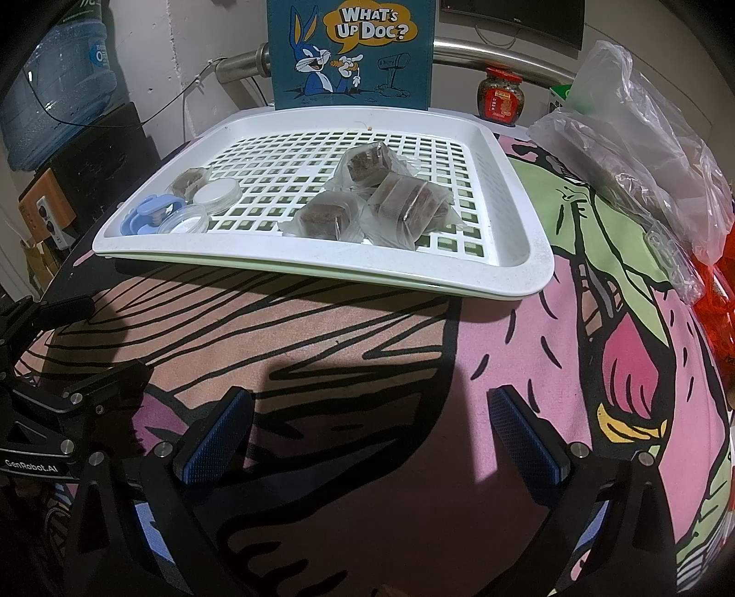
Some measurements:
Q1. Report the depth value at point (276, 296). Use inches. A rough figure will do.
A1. About 6 in from the camera.

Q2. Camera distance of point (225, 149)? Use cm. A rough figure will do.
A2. Point (225, 149) sits about 27 cm away.

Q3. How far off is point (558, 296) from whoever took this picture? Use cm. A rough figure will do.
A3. Approximately 14 cm.

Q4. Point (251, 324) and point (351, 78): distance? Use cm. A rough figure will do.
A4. Somewhere around 42 cm.

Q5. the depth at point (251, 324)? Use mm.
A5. Estimated at 136 mm.

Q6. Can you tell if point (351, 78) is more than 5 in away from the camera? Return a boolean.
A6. true

